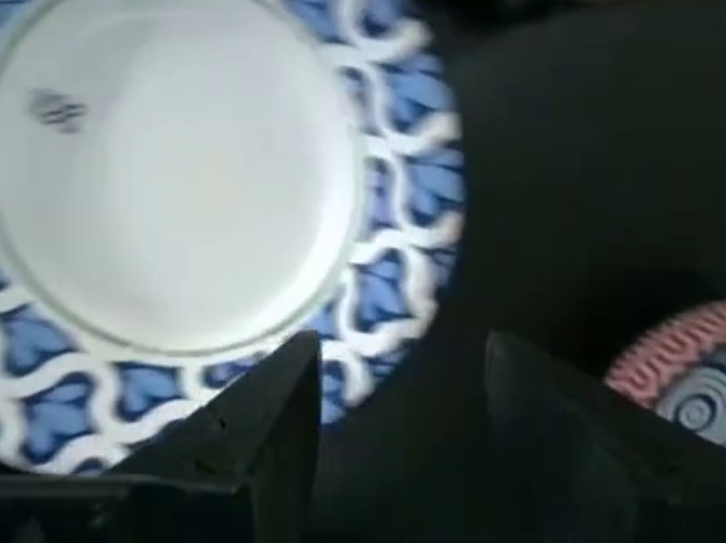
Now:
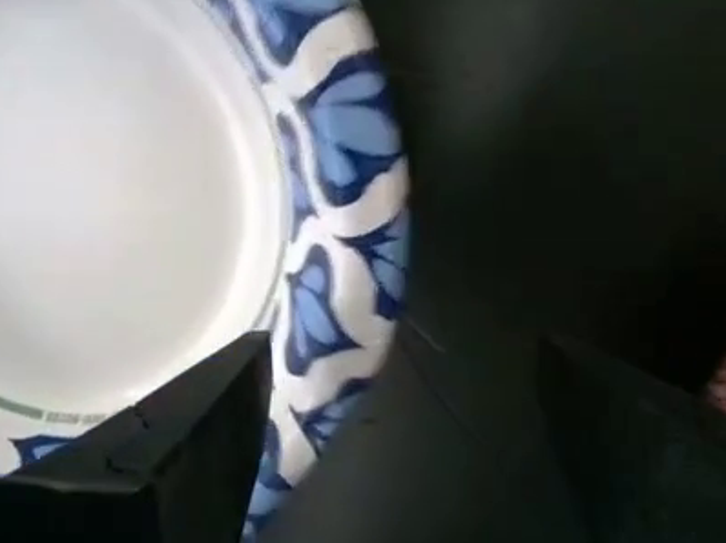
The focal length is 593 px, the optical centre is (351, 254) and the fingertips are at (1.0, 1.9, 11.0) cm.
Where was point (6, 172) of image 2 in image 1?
[140, 156]
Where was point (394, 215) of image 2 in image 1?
[457, 239]
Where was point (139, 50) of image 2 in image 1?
[267, 88]
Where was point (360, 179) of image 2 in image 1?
[438, 212]
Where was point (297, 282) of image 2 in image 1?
[367, 270]
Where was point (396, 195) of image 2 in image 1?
[459, 226]
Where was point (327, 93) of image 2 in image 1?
[427, 157]
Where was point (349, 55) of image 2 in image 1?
[449, 139]
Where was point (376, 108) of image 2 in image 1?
[458, 172]
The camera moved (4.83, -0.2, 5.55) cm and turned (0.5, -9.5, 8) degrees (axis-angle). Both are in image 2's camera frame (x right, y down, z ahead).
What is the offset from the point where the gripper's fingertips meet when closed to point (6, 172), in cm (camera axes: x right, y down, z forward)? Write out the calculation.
Same point in image 1: (140, 156)
Lens distortion: small
Without the rotation = (140, 156) rotated by (-0.5, 9.5, -8) degrees = (235, 188)
Parallax in x = 235 - 6 = 229 px
Pixels from centre = 235 - 351 = -116 px
Depth = (focal length * move right - pixels from centre * move ahead) / parallax = (593 * 4.83 - (-116) * 5.55) / 229 = (2864.19 - (-643.8)) / 229 = 3507.99 / 229 = 15.3 cm
Right of the camera = (x - centre x) * depth / focal length = (6 - 351) * 15.3 / 593 = -8.9 cm
Down from the camera = (y - centre y) * depth / focal length = (172 - 254) * 15.3 / 593 = -2.1 cm
Offset = (right, down, depth) - fingertips = (-8.9, -2.1, 15.3) - (1.0, 1.9, 11.0) = (-9.9, -4.0, 4.3) cm
Would closing now pinch that exact spot? no
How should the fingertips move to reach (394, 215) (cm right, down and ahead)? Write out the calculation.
Same point in image 1: (457, 239)
Lens distortion: small
Without the rotation = (457, 239) rotated by (-0.5, 9.5, -8) degrees = (559, 221)
Parallax in x = 559 - 394 = 165 px
Pixels from centre = 559 - 351 = 208 px
Depth = (focal length * move right - pixels from centre * move ahead) / parallax = (593 * 4.83 - 208 * 5.55) / 165 = (2864.19 - 1154.4) / 165 = 1709.79 / 165 = 10.4 cm
Right of the camera = (x - centre x) * depth / focal length = (394 - 351) * 10.4 / 593 = 0.8 cm
Down from the camera = (y - centre y) * depth / focal length = (215 - 254) * 10.4 / 593 = -0.7 cm
Offset = (right, down, depth) - fingertips = (0.8, -0.7, 10.4) - (1.0, 1.9, 11.0) = (-0.2, -2.6, -0.6) cm
Would closing now pinch that exact spot? no
